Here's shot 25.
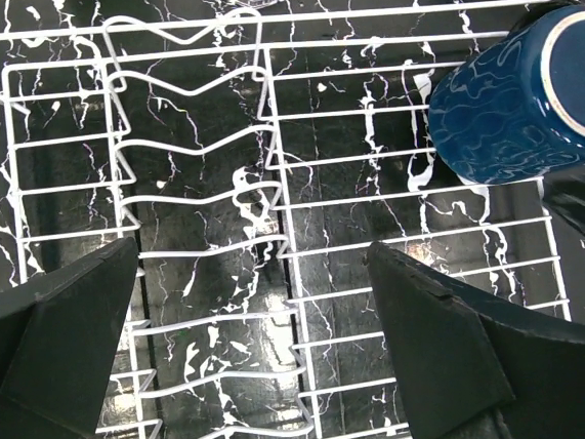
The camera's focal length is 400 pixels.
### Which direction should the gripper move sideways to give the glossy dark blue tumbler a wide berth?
left

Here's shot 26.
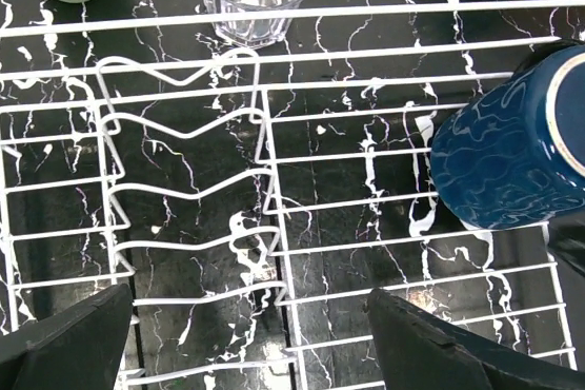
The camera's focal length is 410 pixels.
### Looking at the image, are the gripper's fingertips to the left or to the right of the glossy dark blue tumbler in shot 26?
left

